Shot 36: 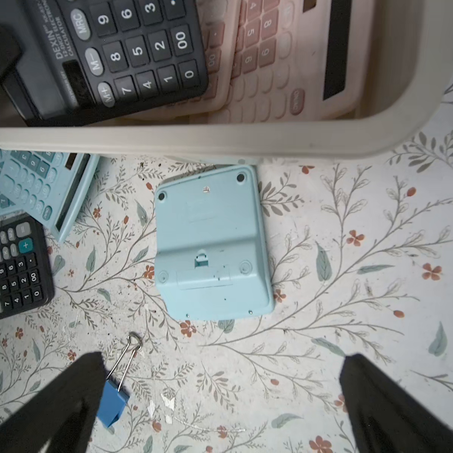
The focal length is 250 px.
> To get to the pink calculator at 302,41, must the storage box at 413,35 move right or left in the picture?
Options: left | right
left
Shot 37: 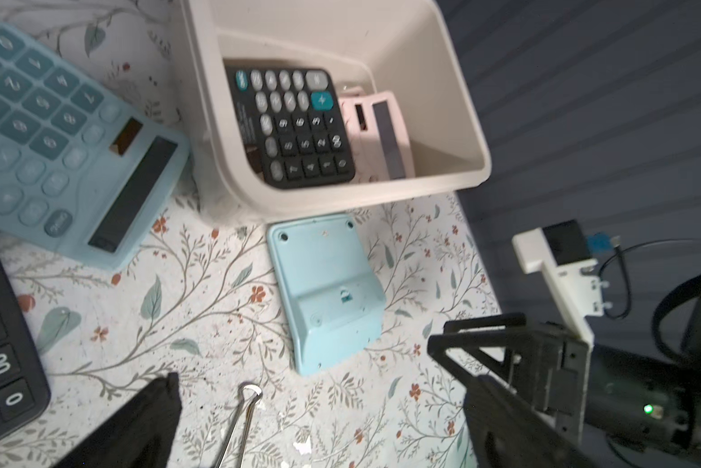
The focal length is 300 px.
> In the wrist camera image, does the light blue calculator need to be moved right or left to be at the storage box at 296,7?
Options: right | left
right
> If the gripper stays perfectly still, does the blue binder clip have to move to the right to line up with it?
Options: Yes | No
Yes
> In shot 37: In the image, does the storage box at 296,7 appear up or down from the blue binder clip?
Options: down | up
up
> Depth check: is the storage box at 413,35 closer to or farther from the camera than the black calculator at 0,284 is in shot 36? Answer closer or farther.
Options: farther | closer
closer
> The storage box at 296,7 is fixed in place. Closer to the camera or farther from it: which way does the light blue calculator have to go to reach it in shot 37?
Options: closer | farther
farther
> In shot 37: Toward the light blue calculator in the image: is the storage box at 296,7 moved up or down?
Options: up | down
down
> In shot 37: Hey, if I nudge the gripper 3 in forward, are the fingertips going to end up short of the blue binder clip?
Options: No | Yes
Yes
